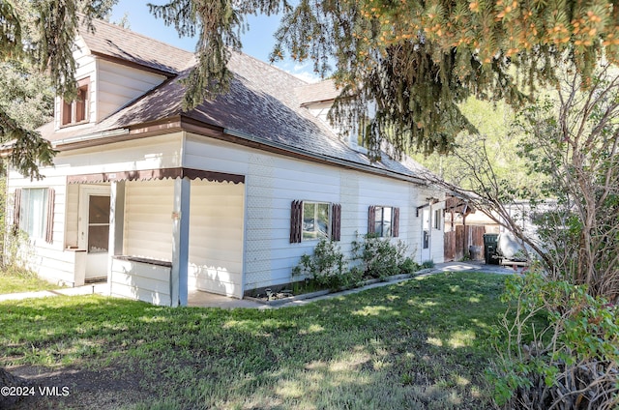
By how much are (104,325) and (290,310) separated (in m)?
2.84

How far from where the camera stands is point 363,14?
2.59 metres

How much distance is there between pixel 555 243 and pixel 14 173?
12422 millimetres

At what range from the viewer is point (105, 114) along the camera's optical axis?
820 centimetres

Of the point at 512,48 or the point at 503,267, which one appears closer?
the point at 512,48

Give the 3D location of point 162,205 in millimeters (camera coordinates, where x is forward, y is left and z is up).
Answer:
(8992, 3573, -12)

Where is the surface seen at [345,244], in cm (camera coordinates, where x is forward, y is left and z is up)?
(1020, -100, -108)

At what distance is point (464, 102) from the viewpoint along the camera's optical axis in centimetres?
504

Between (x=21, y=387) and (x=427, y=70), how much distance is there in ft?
17.4

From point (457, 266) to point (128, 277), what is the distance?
11684mm

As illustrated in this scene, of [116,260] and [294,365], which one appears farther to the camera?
[116,260]

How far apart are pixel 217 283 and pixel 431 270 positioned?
8.08 m

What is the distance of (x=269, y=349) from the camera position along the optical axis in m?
4.48

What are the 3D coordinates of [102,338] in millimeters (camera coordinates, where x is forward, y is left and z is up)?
(4684, 2617, -1690)

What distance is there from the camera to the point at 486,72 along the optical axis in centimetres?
310

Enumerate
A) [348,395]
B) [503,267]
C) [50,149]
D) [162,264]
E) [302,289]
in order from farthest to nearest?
[503,267] > [302,289] > [162,264] > [50,149] > [348,395]

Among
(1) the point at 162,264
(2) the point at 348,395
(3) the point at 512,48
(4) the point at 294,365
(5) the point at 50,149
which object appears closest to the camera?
(3) the point at 512,48

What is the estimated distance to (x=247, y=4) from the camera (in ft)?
17.0

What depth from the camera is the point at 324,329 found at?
539 cm

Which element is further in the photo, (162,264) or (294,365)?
(162,264)

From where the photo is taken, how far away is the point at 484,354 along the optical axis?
14.7 feet

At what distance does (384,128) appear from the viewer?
19.0 ft

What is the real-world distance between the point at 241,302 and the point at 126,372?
11.6ft
